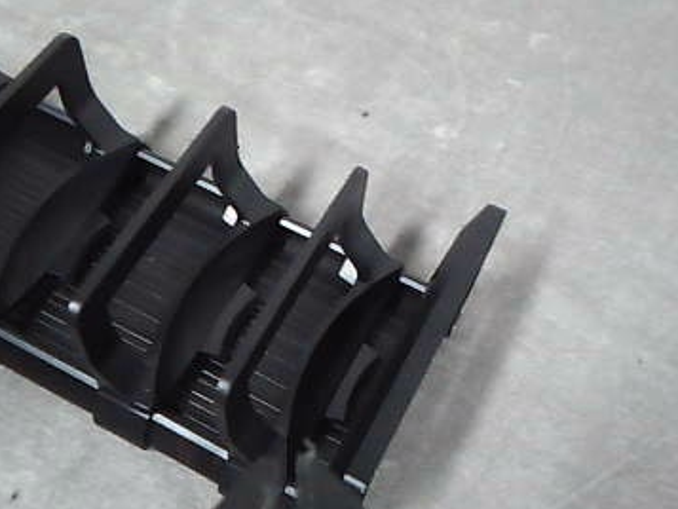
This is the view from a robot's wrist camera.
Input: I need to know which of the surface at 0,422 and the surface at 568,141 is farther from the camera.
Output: the surface at 568,141
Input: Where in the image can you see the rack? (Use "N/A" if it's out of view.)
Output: 61,234
